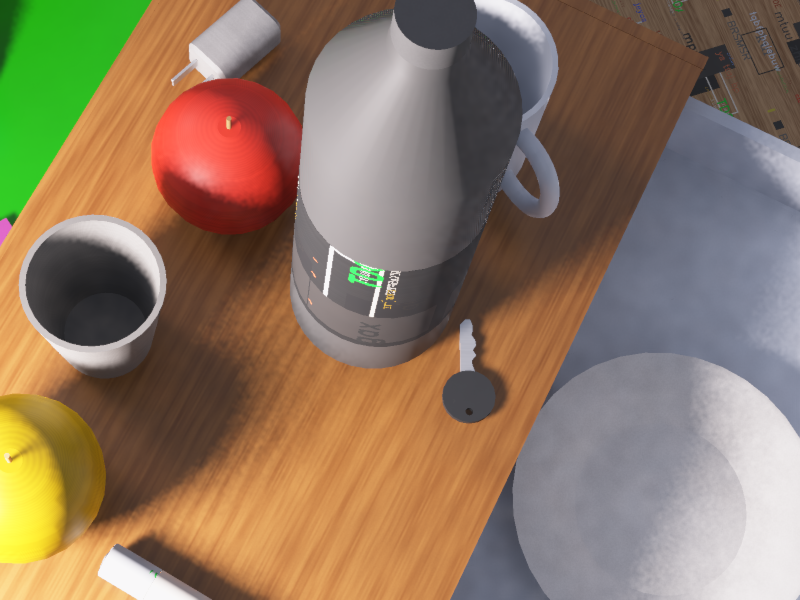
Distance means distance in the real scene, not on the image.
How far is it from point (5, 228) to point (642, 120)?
577 millimetres

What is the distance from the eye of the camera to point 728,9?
250.8cm

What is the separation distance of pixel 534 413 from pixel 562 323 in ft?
0.173

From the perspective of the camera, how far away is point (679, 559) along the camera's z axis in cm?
93.8

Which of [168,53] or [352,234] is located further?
[168,53]

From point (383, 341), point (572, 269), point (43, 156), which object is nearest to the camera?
point (383, 341)

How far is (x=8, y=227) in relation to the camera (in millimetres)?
1306

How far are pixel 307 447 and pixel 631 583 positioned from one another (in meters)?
0.206

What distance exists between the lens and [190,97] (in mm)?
849

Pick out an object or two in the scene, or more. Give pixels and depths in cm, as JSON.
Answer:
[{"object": "battery", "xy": [143, 577], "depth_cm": 81.7}, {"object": "cup", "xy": [95, 293], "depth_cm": 87.5}]

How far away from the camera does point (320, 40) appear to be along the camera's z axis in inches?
36.91

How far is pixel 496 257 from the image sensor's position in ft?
2.973

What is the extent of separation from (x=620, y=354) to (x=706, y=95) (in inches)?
61.11

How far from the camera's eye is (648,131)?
0.938 metres

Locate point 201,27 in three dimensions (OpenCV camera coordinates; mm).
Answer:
(-111, -152, 934)

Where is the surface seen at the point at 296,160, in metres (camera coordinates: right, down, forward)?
(-0.053, -0.071, 0.853)

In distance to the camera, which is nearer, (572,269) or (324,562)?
(324,562)

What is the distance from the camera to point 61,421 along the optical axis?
792mm
